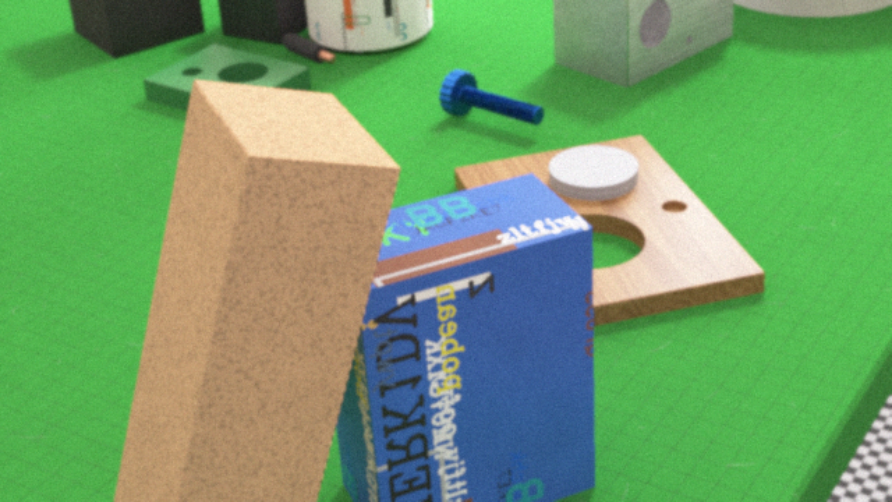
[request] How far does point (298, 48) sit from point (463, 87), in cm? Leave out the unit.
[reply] 13.1
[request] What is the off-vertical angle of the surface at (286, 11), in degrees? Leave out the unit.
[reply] 0
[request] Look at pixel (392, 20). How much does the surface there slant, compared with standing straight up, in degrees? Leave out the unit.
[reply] 0
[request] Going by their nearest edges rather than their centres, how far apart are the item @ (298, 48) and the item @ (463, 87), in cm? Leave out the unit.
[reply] 9.7
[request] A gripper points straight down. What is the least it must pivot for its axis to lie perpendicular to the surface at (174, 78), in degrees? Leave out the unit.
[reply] 1
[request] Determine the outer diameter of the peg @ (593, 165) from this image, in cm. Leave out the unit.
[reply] 4.1
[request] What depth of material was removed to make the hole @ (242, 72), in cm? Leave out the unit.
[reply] 1.1
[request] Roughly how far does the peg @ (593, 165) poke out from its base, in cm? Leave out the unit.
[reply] 0.7
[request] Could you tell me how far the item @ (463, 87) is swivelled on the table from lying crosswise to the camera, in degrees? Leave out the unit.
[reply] 40
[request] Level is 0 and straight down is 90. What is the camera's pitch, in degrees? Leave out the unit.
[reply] 30
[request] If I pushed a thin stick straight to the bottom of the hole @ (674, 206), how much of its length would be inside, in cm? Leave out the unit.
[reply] 0.4
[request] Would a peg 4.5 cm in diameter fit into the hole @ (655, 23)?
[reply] no
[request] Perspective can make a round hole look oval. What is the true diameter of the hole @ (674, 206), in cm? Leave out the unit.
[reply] 1.2
